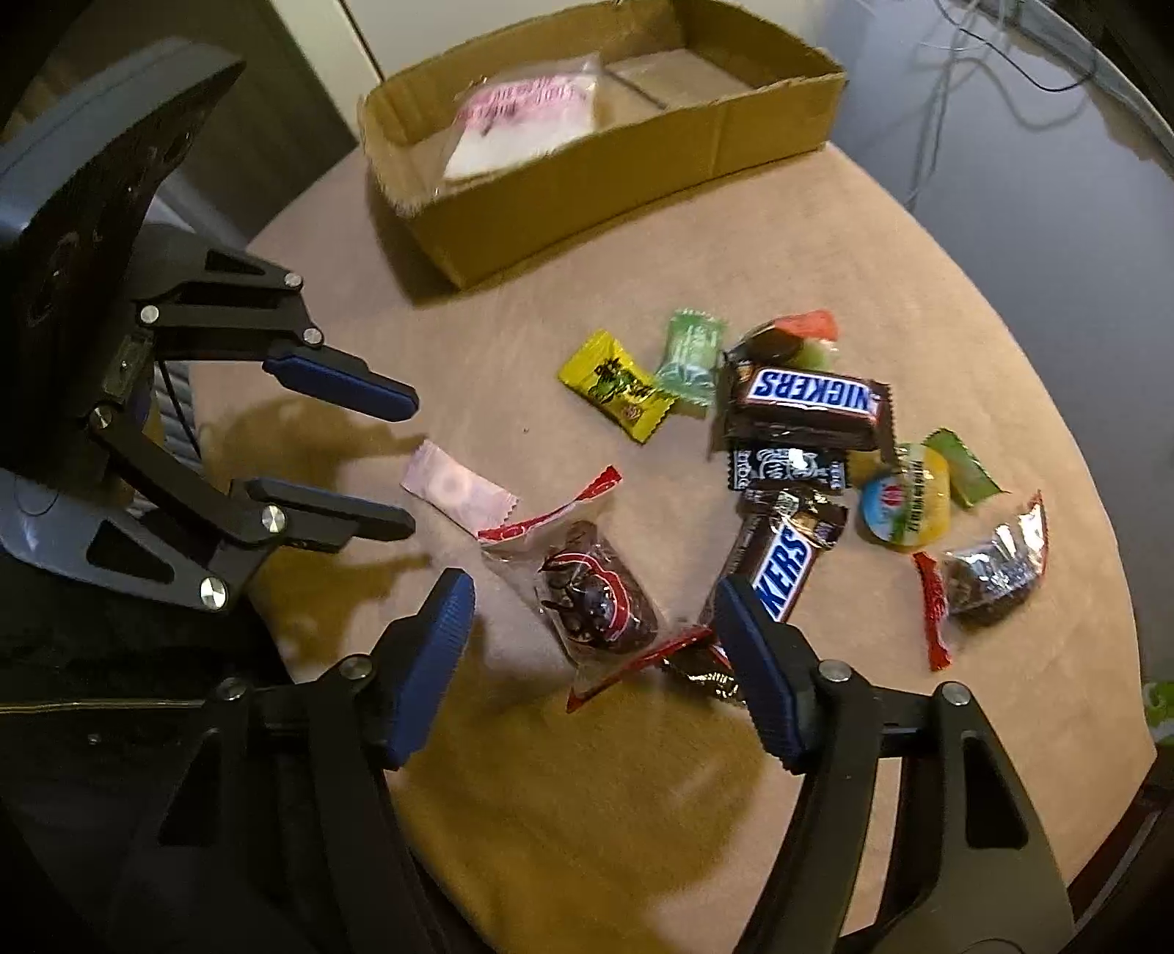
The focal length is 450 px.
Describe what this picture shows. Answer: Black robotic grippers with blue pads reach over a tan-covered table scattered with wrapped sweets and snacks, with an open container holding a plastic packet at the back.
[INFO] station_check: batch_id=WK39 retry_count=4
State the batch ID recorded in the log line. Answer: The batch ID is WK39.
If I'm looking through this camera, how far away is the item at pixel column 521, row 117? In meters, please. Format: JSON Answer: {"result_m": 0.178}
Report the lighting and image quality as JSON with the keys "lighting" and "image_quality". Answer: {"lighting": "indoor, uneven, with shadows on the table", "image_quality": "slightly soft, with wide-angle distortion"}
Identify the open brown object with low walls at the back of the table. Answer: It is an open cardboard box.
